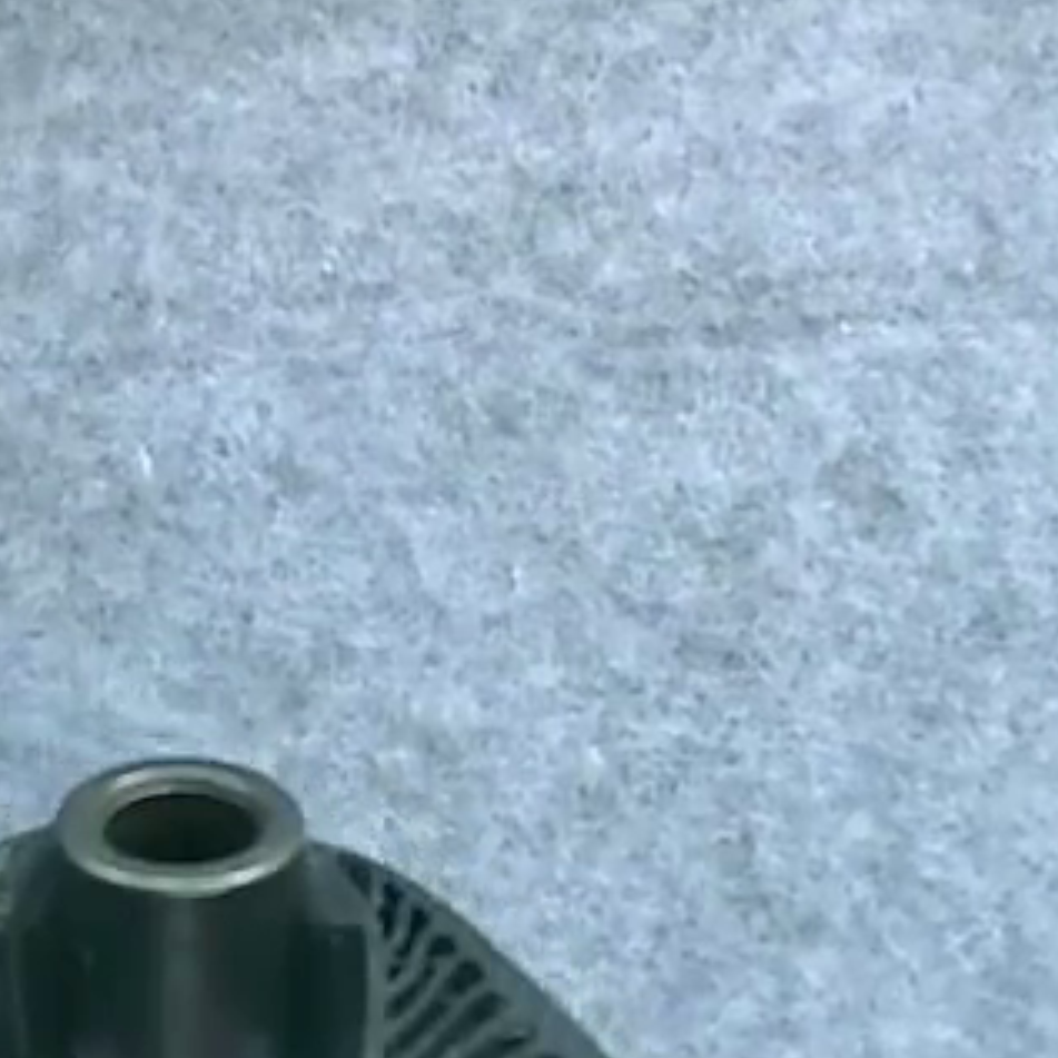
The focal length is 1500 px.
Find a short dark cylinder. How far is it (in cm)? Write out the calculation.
Pixel: (178, 869)
Endpoints: (78, 1007), (285, 1007)
Span in the image = 285 − 78 = 207 px
Actual span ≈ 1.5 cm
Depth = focal length × actual span / span in the image = 1500 × 1.5 / 207 = 10.9 cm
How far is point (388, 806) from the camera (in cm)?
17.4
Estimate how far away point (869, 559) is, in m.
0.180
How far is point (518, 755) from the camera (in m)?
0.175
